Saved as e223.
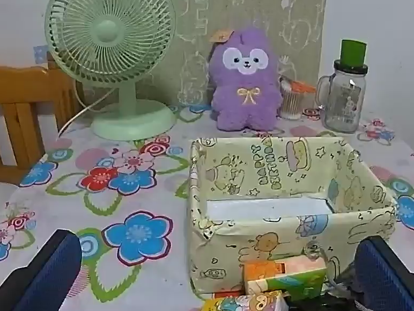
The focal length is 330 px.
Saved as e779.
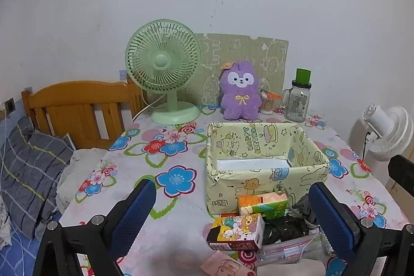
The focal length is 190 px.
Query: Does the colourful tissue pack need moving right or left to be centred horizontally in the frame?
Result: left
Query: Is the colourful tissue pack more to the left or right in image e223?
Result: right
